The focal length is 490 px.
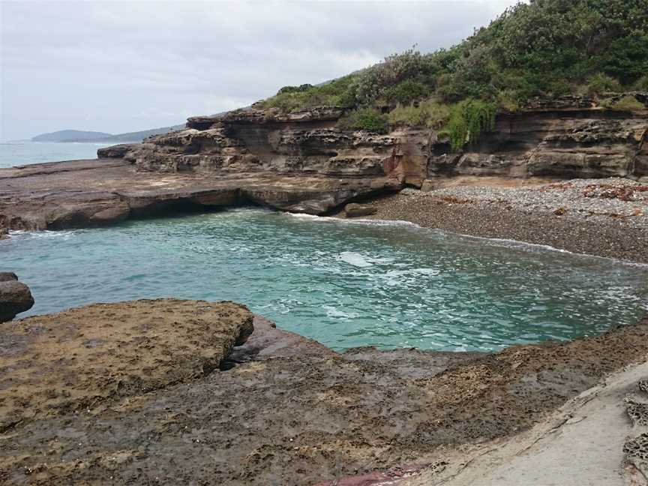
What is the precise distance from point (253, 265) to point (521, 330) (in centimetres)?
965

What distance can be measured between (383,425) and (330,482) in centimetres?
124

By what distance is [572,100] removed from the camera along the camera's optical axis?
84.0 feet

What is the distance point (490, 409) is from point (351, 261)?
12616mm

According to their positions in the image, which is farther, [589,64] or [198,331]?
[589,64]

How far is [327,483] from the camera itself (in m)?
4.57

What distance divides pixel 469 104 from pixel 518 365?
973 inches

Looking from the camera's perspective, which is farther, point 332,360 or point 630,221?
point 630,221

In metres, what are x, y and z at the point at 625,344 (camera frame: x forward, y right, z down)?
(8.39, 5.13, 1.73)

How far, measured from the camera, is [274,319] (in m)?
12.5

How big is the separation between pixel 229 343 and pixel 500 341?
20.8ft

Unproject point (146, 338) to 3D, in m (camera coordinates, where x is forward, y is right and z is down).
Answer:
(7.57, -2.73, 1.47)

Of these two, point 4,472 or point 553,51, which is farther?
point 553,51

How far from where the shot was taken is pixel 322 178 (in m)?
31.2

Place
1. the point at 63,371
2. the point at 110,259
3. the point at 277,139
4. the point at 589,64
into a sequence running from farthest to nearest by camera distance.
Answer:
the point at 277,139
the point at 589,64
the point at 110,259
the point at 63,371

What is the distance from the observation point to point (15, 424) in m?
5.54

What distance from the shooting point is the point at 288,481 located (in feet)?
15.2

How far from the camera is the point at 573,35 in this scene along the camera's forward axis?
29.5m

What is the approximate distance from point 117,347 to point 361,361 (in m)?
3.65

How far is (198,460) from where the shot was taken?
4938 mm

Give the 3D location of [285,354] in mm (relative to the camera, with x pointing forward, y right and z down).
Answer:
(8461, -664, 1913)

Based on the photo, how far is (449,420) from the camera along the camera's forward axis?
18.6ft

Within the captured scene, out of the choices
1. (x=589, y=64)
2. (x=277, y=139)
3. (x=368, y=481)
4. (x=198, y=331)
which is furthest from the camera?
(x=277, y=139)
